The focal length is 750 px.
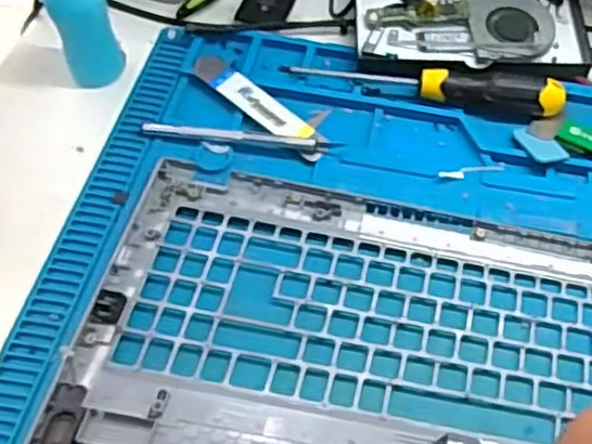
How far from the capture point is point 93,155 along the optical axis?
1.703 ft

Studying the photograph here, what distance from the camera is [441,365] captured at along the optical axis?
428 mm

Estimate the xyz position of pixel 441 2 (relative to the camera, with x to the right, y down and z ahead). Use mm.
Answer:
(112, -171, 557)

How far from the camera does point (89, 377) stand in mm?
431

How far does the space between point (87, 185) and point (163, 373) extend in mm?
137

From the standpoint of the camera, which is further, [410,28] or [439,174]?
[410,28]

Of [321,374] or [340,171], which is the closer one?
[321,374]

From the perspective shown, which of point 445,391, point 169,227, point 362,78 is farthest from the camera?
point 362,78

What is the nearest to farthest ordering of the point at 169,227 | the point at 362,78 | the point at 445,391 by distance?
the point at 445,391 < the point at 169,227 < the point at 362,78

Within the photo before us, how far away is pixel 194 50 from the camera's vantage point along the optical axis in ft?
1.824

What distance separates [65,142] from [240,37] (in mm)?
142

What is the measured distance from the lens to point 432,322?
44.1 cm

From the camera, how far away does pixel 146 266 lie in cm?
46.4

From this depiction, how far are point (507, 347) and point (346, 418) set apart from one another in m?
0.100

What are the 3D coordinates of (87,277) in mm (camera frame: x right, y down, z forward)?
(-115, 29, 470)

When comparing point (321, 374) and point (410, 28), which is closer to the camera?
point (321, 374)

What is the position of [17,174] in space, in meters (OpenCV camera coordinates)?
(-0.165, -0.032, 0.501)

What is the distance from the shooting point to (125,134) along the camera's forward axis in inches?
20.51

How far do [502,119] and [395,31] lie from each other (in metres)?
0.106

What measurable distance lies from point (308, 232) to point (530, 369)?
0.156 m

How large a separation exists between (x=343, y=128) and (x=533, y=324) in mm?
185

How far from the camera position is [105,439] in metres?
0.414

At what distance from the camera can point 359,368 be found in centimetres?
42.9
